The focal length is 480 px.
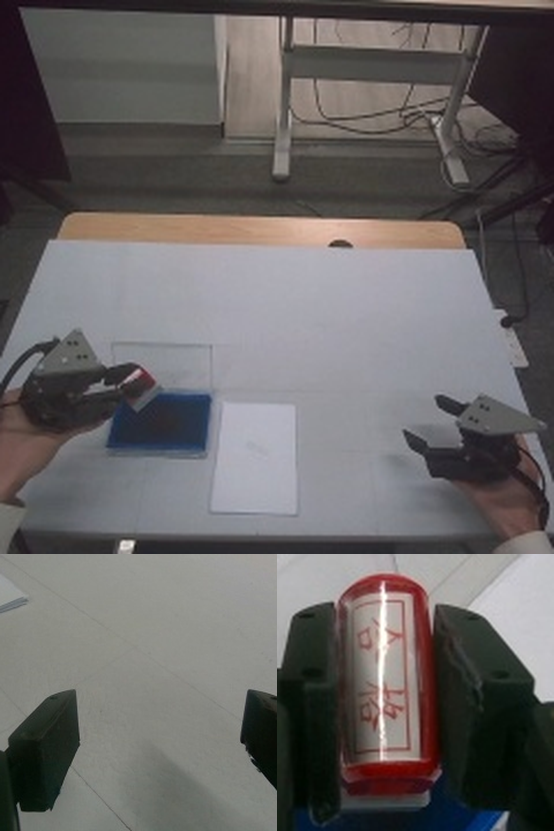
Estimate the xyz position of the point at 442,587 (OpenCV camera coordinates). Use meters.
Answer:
(0.015, -0.060, 0.280)

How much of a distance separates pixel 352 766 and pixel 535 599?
0.207m

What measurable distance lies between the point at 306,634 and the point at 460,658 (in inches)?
1.26

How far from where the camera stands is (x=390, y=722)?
0.338ft

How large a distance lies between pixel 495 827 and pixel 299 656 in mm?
151

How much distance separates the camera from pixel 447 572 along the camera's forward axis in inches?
11.28

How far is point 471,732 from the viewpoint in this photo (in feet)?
0.290

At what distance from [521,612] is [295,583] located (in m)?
0.129

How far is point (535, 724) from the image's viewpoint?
81mm

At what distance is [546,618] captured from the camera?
275 millimetres

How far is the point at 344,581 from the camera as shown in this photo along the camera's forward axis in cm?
27.5

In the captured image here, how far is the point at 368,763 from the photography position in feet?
0.334

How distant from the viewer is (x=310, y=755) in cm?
8.5

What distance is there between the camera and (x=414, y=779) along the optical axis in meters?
0.104

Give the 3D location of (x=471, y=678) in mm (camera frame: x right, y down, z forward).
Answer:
(10, -3, 88)

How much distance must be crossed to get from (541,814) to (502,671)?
0.083 feet

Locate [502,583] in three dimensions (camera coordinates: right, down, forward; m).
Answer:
(0.049, -0.063, 0.284)
